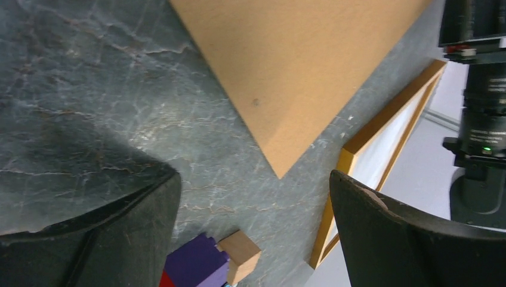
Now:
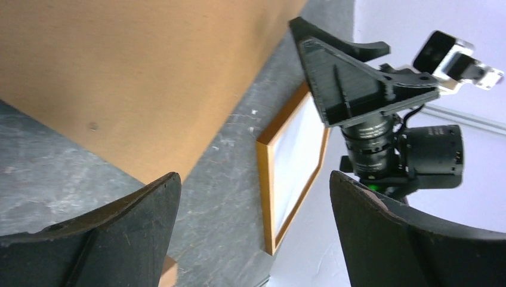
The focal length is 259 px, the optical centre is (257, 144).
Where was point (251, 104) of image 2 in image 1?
[351, 109]
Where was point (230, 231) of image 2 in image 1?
[292, 234]
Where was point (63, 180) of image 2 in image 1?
[207, 144]
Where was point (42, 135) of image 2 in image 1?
[210, 97]
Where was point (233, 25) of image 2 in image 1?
[368, 24]
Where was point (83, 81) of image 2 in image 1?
[252, 53]
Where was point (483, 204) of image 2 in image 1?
out of view
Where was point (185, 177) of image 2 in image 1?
[283, 168]
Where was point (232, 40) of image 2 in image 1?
[361, 40]
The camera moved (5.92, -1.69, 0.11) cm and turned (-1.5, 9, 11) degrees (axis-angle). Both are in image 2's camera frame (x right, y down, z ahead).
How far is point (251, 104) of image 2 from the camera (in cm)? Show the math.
Same point in image 1: (351, 109)
Lens distortion: small
Without the rotation = (351, 109) rotated by (1.5, -9, -11) degrees = (299, 91)
Disparity in x = 299 − 251 = 48 px
Pixels from centre = 299 − 257 = 42 px
Depth = (focal length × move right − pixels from centre × move ahead) / disparity = (259 × 5.92 − 42 × 0.11) / 48 = (1533.28 − 4.62) / 48 = 1528.66 / 48 = 31.8 cm
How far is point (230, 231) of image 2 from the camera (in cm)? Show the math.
Same point in image 1: (292, 234)
Lens distortion: small
Without the rotation = (292, 234) rotated by (1.5, -9, -11) degrees = (267, 221)
Disparity in x = 267 − 230 = 37 px
Pixels from centre = 267 − 257 = 10 px
Depth = (focal length × move right − pixels from centre × move ahead) / disparity = (259 × 5.92 − 10 × 0.11) / 37 = (1533.28 − 1.1) / 37 = 1532.18 / 37 = 41.4 cm
